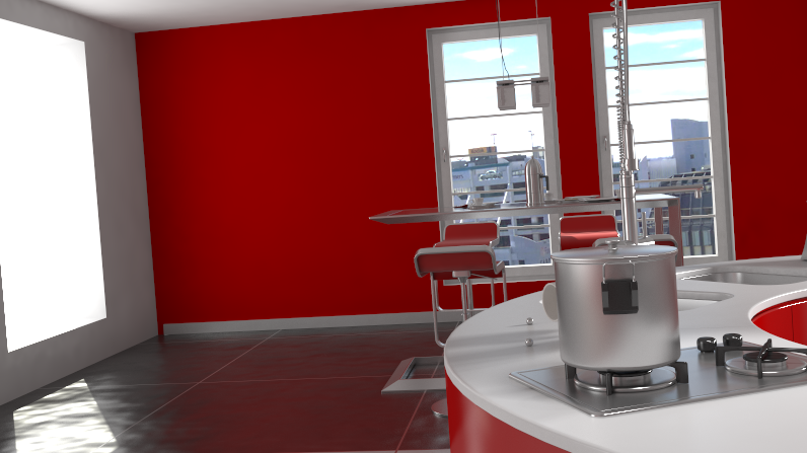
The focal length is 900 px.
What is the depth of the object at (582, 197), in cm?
554.3
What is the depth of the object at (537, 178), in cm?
530.4
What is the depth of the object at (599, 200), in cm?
502.1
